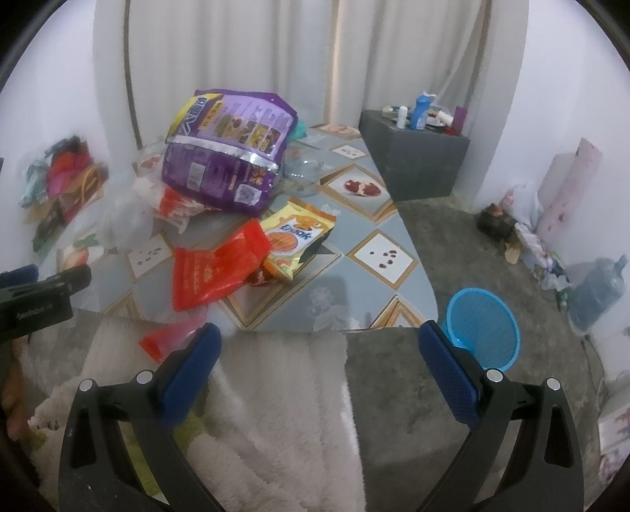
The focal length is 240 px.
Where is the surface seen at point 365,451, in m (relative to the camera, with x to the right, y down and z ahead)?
(0.107, 0.475, 0.465)

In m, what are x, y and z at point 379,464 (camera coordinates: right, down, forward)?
(0.141, 0.508, 0.437)

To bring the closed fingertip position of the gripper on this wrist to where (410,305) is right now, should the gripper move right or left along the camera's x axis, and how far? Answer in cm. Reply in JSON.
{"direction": "right", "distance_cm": 8.8}

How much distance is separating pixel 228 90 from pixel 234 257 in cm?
24.9

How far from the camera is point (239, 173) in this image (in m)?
0.28

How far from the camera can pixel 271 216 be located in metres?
0.30

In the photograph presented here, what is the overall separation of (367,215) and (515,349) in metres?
0.54

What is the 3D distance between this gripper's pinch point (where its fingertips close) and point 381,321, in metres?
0.11

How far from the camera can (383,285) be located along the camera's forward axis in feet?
0.81

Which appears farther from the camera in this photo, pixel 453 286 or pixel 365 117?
pixel 365 117

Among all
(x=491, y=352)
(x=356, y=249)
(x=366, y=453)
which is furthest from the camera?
(x=491, y=352)

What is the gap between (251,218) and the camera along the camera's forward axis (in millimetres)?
306

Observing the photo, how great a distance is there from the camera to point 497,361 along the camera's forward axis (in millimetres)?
487

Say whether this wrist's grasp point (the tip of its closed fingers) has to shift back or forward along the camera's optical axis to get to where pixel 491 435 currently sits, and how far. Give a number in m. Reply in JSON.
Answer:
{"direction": "back", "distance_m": 0.091}

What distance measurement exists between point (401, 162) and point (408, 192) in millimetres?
191

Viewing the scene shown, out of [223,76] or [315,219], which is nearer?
[315,219]

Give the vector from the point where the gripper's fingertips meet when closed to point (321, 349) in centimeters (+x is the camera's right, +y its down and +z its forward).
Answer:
(-0.2, 4.8, 9.1)

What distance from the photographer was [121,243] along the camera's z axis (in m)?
0.26

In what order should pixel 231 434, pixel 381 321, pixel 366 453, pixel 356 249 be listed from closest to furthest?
pixel 231 434 < pixel 381 321 < pixel 356 249 < pixel 366 453

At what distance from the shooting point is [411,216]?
111.3cm

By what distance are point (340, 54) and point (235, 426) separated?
1291mm

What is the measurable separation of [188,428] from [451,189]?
4.990ft

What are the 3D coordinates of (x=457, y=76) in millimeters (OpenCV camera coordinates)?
(792, -1081, 959)

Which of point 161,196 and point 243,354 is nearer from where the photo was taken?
point 243,354

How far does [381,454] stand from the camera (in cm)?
45.7

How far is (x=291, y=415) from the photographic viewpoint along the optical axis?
0.591 feet

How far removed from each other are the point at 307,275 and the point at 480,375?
0.20 meters
